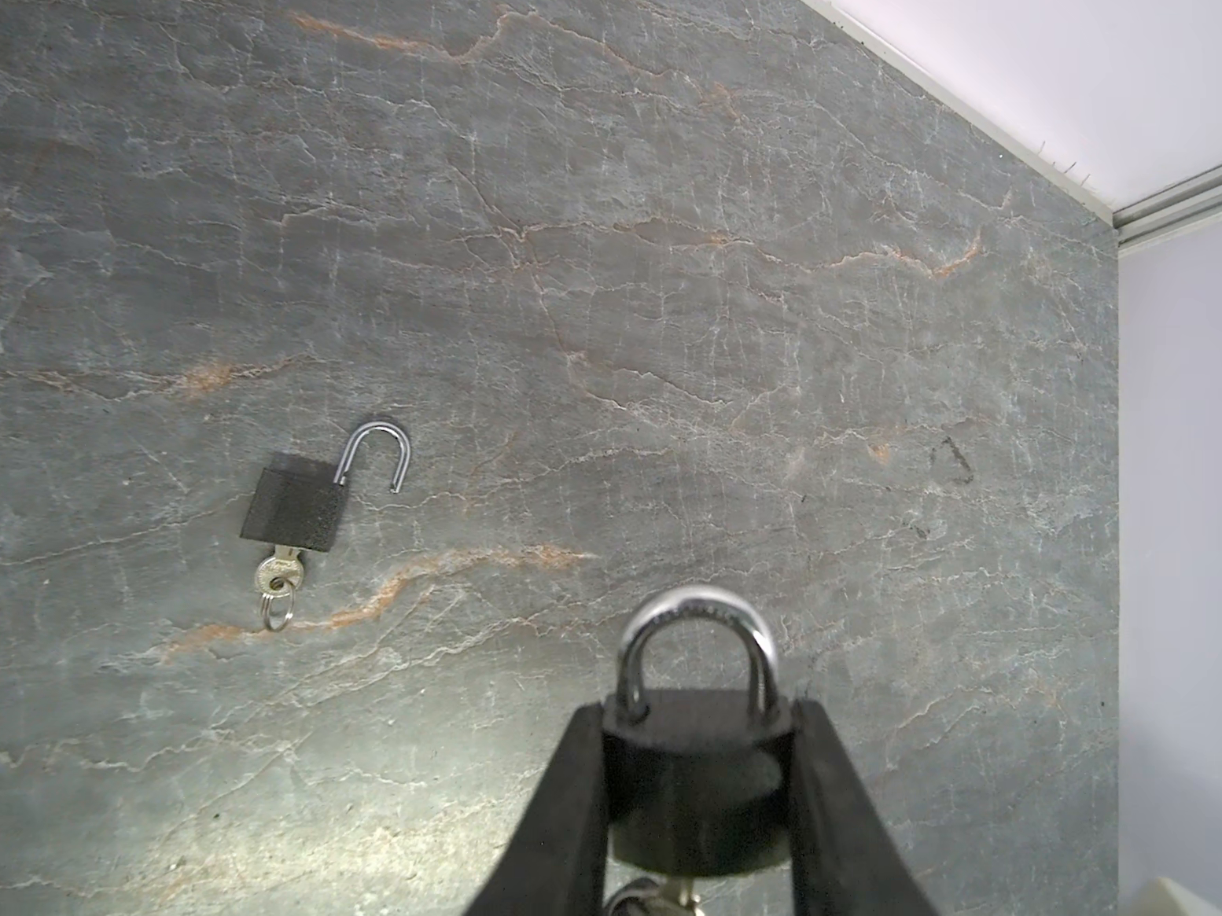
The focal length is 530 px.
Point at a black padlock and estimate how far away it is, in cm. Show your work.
Position in the image: (695, 747)
Opposite edges: (604, 730), (790, 730)
Size in pixels = 790 - 604 = 186 px
Physical size ≈ 2.9 cm
Distance = focal length · physical size / size in pixels = 530 · 2.9 / 186 = 8.3 cm
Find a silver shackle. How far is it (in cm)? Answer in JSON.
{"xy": [711, 603], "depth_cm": 8.4}
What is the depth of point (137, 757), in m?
0.204
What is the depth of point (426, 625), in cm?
25.0
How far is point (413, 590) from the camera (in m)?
0.249
